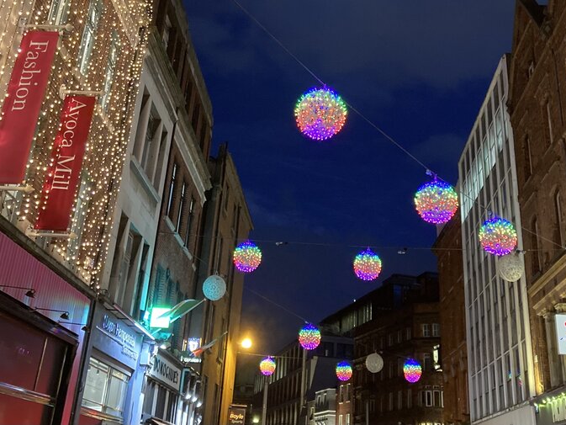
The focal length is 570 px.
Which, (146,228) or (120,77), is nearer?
(120,77)

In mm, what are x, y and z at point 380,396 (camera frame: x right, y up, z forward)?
(10301, -19444, 59527)

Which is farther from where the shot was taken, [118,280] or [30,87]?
[118,280]

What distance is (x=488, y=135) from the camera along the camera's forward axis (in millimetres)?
31152

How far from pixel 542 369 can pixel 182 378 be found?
47.0 feet

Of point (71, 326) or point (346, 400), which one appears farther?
point (346, 400)

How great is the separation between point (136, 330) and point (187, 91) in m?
11.7

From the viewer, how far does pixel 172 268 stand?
2267cm

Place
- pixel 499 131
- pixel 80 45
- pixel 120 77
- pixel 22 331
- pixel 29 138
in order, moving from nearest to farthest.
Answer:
pixel 29 138 < pixel 22 331 < pixel 80 45 < pixel 120 77 < pixel 499 131

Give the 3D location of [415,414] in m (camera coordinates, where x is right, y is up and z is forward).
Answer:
(12.31, -18.81, 52.48)

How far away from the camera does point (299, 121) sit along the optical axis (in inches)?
476

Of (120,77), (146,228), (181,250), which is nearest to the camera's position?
(120,77)

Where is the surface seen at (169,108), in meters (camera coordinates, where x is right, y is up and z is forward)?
(-4.13, 3.79, 20.69)

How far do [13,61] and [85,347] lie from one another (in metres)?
6.73

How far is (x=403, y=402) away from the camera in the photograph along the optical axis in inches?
2158

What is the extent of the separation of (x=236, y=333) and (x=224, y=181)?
13246 mm

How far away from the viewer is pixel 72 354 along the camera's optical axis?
41.6ft

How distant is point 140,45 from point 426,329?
1815 inches

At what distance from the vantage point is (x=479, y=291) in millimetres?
31178

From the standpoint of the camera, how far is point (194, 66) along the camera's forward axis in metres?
25.1

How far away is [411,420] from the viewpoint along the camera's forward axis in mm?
52518

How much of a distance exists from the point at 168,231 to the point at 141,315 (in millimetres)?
4206

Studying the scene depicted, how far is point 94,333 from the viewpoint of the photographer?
45.7ft
